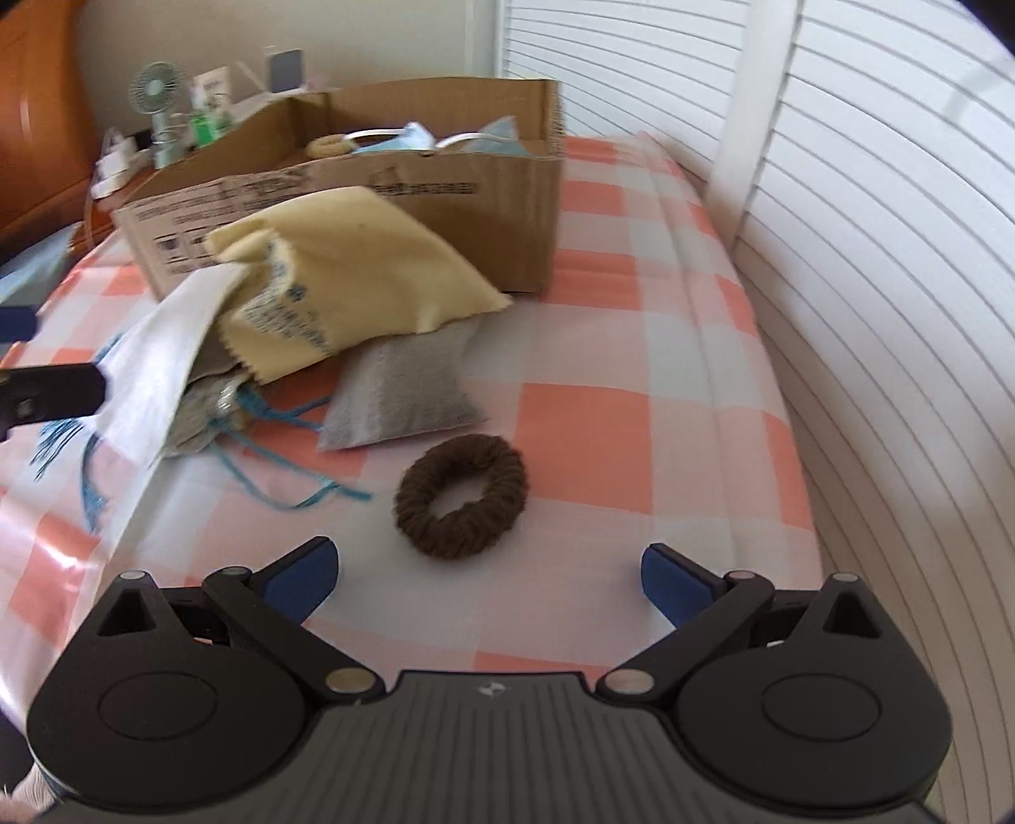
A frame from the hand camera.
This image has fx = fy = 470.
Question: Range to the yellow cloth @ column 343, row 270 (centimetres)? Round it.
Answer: 17 centimetres

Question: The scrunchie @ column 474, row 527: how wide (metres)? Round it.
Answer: 0.05 metres

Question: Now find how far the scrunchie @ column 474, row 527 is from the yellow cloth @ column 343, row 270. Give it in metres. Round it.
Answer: 0.11 metres

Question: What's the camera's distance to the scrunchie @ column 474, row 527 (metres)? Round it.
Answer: 0.15 metres

